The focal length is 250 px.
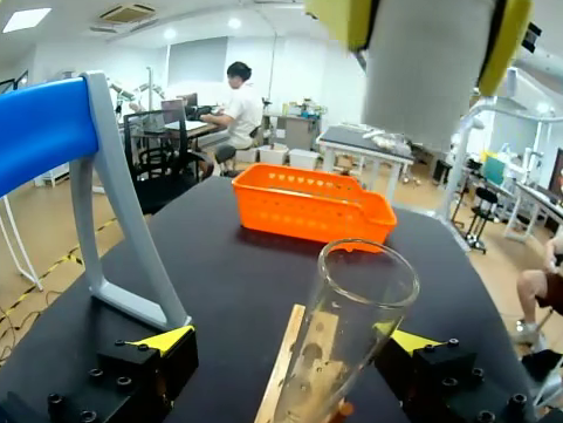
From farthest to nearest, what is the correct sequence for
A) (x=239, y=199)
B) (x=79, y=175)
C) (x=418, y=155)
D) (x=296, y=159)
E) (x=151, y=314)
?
(x=418, y=155) > (x=296, y=159) > (x=239, y=199) > (x=151, y=314) > (x=79, y=175)

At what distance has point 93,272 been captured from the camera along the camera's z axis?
243 millimetres

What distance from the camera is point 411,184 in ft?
12.096

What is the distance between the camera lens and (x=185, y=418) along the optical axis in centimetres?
15.0

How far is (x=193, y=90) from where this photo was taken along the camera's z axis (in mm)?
5184

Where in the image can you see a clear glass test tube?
(350,322)

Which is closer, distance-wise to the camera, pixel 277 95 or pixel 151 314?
pixel 151 314

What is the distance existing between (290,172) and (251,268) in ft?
0.832

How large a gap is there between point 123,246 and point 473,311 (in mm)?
608

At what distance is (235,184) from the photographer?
41.9 centimetres

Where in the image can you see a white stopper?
(425, 65)

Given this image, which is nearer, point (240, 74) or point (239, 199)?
point (239, 199)

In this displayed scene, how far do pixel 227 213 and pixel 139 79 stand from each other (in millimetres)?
5961

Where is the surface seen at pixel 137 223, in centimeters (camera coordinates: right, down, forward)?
(-12.3, 0.7, 18.8)

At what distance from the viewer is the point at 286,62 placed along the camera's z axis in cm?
451.3

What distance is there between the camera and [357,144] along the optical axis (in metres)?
1.642

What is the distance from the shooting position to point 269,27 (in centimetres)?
385.5

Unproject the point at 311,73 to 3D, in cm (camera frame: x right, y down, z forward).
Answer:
(60.1, -284.1, 449.7)

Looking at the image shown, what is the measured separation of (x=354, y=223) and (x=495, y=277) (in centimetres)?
228.9
